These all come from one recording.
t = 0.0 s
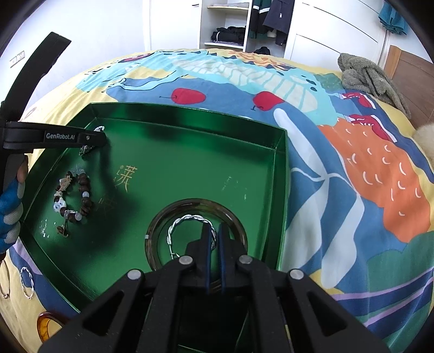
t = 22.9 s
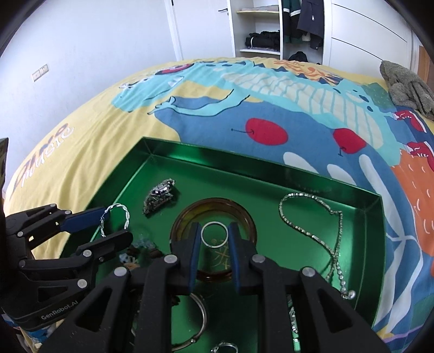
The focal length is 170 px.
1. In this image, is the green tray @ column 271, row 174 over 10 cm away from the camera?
Yes.
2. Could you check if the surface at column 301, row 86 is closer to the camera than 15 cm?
No.
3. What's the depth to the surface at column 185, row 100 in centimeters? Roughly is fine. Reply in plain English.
33 cm or so.
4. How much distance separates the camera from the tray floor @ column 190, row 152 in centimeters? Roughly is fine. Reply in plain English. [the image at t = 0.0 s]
I'd say 18 cm.
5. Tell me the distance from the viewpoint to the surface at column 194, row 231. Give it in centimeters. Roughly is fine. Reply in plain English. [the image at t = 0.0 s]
Approximately 13 cm.
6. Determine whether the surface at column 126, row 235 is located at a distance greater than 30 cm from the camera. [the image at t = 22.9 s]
No.
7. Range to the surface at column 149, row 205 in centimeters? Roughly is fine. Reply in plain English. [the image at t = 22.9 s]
The camera is 16 cm from the surface at column 149, row 205.
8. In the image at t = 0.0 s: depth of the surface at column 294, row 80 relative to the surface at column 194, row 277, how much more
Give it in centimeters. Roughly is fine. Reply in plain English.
About 32 cm further away.
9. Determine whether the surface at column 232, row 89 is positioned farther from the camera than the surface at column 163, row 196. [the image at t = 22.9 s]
Yes.
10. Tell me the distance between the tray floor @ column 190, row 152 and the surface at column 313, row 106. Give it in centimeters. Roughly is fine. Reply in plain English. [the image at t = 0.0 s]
approx 29 cm
